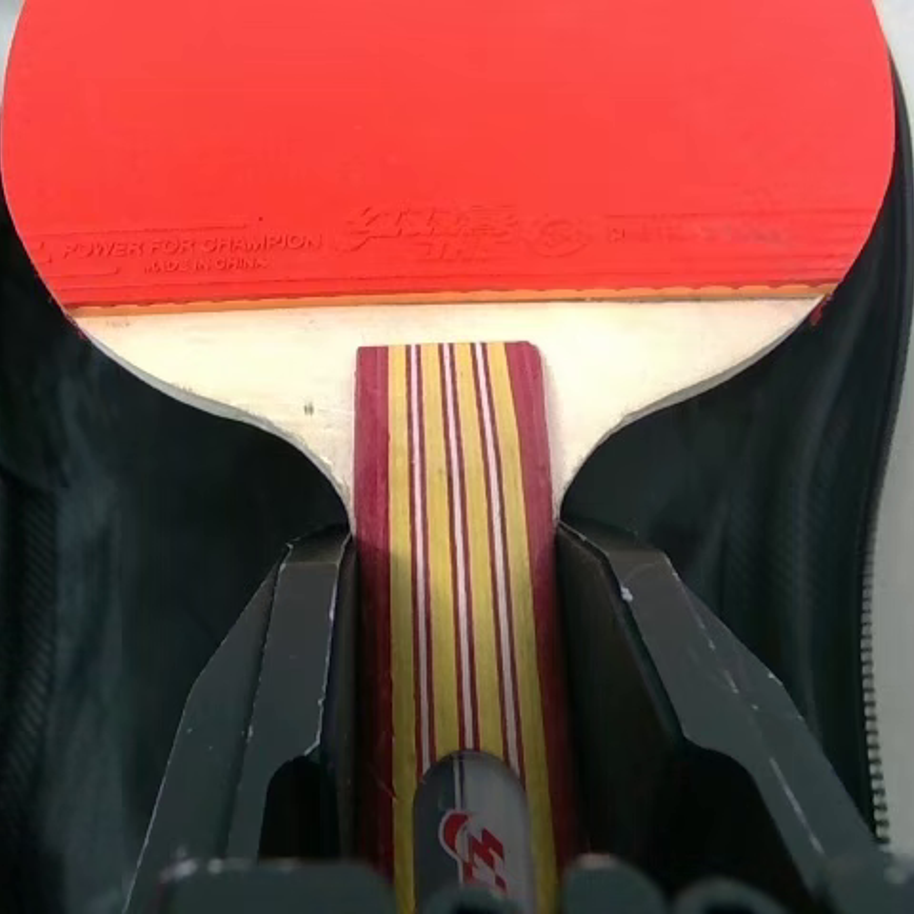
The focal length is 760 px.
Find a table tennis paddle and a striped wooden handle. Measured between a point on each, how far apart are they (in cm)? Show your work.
Table tennis paddle: pixel (431, 238), depth ≈ 11.2 cm
Striped wooden handle: pixel (452, 484), depth ≈ 9.2 cm
Gap in the image plane ≈ 3.6 cm
Depth gap = 11.2 - 9.2 = 2.0 cm
Distance = √(gap in the image plane² + depth gap²) = √(3.6² + 2.0²) = 4.1 cm
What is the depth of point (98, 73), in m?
0.119
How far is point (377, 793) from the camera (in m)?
0.078
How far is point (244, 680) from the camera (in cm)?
6.5
